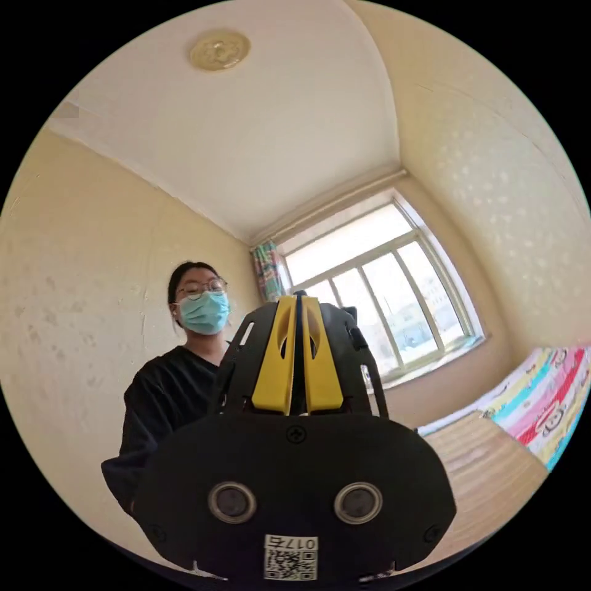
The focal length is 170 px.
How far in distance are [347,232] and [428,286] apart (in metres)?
1.17

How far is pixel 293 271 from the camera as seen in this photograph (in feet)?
7.38

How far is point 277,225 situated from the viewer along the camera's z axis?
1995 mm

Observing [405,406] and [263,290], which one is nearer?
[405,406]

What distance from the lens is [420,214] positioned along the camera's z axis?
54.94 inches

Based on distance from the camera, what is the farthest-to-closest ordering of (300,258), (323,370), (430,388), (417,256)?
(300,258), (417,256), (430,388), (323,370)

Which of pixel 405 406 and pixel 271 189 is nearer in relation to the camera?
pixel 405 406

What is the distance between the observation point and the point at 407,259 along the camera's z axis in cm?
161.3

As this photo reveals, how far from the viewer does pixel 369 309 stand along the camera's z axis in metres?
1.74

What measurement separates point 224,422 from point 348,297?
6.349 ft

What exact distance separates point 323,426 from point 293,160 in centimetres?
193.0

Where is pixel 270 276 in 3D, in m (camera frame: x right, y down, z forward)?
(-0.251, -0.293, 1.925)

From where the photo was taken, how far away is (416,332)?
146.1cm

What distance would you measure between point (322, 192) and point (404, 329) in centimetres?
181.8

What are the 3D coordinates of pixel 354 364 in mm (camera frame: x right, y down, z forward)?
(28, 28, 71)

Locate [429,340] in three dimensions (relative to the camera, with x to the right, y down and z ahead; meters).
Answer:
(1.369, 0.381, 1.373)

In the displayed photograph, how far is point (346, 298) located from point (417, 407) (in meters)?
1.34

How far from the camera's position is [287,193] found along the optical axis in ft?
5.64

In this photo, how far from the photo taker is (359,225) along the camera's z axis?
1.98m

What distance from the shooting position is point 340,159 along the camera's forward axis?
143.1 centimetres

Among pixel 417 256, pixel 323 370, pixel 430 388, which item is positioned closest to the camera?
pixel 323 370
